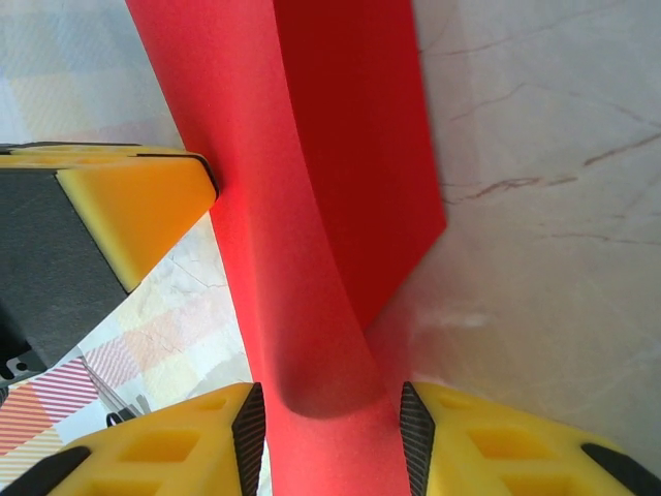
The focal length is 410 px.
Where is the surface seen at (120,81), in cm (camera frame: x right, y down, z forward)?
(-8.0, -6.6, 15.7)

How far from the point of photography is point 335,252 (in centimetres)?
9.0

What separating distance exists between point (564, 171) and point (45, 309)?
12.3 cm

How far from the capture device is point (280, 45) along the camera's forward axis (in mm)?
80

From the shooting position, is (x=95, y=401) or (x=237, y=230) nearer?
(x=237, y=230)

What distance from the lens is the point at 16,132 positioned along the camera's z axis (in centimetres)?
33.5

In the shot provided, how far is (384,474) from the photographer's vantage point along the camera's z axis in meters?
0.11

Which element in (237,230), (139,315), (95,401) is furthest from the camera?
(95,401)

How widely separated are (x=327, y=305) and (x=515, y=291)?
0.04m

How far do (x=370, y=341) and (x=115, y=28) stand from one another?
14.0 centimetres

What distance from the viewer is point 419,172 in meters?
0.08

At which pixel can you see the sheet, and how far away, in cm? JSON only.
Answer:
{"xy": [301, 259], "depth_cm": 9.5}

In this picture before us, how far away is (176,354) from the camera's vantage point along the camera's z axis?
0.829ft

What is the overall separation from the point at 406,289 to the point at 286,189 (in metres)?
0.04

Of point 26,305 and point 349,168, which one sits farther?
point 26,305

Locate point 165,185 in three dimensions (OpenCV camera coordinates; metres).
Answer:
(-0.045, -0.018, 0.113)

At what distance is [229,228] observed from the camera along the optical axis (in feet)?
0.44

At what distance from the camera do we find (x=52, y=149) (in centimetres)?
13.6
